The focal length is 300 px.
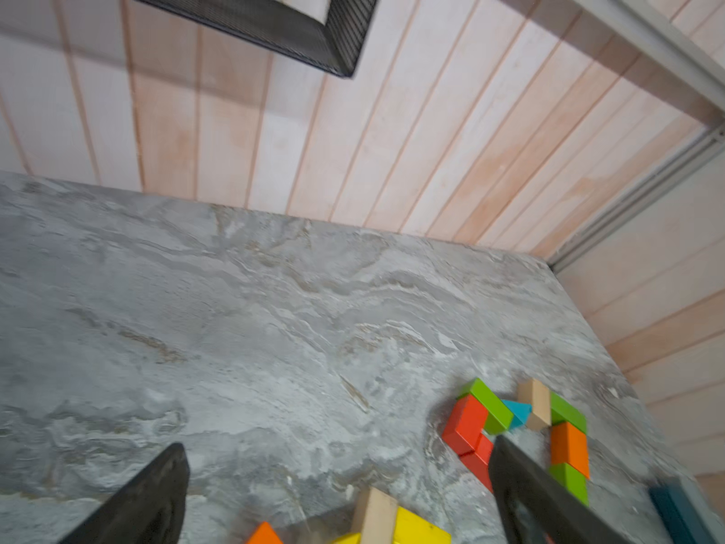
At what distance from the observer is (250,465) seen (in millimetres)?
271

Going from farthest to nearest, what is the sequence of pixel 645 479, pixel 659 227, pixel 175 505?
pixel 659 227, pixel 645 479, pixel 175 505

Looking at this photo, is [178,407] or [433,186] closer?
[178,407]

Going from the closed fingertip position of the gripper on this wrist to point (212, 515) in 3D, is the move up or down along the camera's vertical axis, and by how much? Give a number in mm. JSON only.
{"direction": "down", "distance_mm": 137}

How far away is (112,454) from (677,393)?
899 millimetres

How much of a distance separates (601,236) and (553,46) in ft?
1.533

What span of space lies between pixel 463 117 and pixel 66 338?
1.755ft

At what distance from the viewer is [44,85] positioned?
283 millimetres

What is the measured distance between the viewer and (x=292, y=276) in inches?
16.42

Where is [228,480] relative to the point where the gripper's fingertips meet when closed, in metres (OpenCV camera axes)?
(-0.111, 0.121, 0.163)

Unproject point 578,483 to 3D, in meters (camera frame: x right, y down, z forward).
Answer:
(0.265, 0.245, 0.393)

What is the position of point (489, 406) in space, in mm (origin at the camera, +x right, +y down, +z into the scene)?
(159, 160, 397)

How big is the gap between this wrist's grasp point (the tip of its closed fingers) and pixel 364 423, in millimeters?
271

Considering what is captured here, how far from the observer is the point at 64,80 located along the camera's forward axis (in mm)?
285

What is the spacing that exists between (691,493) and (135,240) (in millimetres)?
829

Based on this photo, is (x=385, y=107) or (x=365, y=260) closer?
(x=385, y=107)

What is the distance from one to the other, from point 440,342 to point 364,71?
355mm

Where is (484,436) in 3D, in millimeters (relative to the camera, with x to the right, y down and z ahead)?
(142, 181, 368)

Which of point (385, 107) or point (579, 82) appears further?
point (579, 82)

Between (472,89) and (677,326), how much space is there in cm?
59.7

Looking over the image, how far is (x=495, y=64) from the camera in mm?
416

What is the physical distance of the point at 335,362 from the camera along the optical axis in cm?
36.9

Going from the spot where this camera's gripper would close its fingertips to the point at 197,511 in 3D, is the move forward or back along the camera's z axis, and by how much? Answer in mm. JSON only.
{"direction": "forward", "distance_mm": 143}

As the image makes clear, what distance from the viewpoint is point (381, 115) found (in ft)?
1.368

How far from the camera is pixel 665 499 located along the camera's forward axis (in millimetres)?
458

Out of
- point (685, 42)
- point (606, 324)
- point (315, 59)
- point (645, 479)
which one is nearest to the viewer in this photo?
point (315, 59)

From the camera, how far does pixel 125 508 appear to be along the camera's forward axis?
0.204ft
